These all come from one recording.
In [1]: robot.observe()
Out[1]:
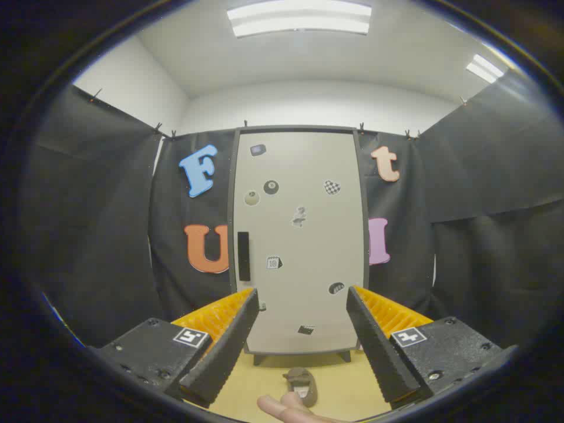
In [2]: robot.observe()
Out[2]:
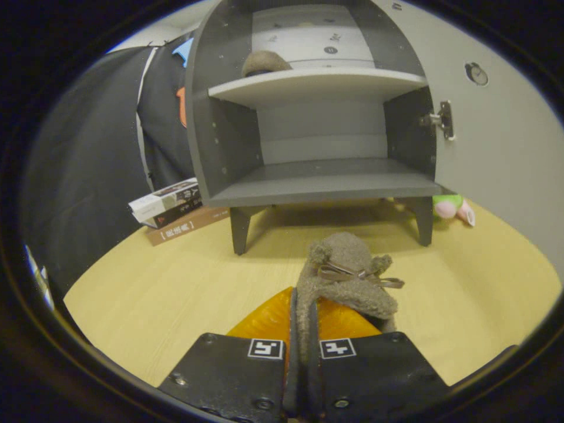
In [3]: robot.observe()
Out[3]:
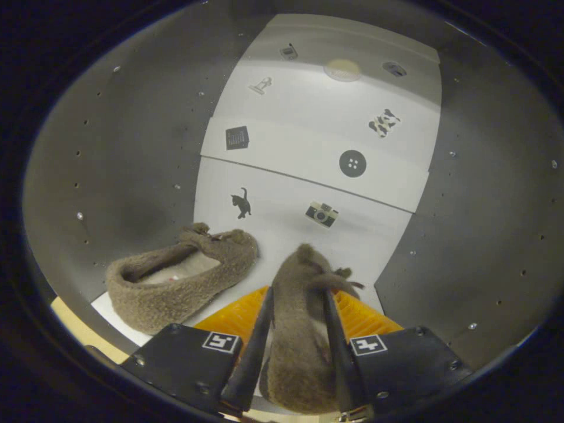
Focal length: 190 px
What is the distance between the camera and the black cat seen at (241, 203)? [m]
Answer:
0.290 meters
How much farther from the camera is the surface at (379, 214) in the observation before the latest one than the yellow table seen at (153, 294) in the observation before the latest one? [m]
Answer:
0.121 meters
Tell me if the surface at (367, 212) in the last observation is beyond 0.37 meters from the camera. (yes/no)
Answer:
no
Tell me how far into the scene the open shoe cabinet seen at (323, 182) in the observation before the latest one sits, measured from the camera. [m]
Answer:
0.243 meters
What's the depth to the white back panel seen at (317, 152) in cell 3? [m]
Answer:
0.247 meters
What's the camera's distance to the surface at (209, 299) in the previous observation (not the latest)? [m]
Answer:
0.210 meters
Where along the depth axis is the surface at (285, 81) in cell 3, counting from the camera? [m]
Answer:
0.226 meters
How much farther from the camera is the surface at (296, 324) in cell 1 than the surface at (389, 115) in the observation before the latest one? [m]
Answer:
0.112 meters
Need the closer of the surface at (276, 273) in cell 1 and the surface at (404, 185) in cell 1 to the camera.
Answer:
the surface at (276, 273) in cell 1
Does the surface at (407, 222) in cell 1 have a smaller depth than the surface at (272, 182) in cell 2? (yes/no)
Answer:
no
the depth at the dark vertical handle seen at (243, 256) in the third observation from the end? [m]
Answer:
0.473 meters
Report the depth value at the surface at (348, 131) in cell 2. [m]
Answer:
0.409 meters
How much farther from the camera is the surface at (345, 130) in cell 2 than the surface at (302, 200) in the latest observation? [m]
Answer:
0.142 meters
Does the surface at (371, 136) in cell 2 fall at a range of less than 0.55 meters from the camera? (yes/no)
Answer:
yes
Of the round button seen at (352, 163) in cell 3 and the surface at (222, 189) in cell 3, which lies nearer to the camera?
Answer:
the round button seen at (352, 163) in cell 3
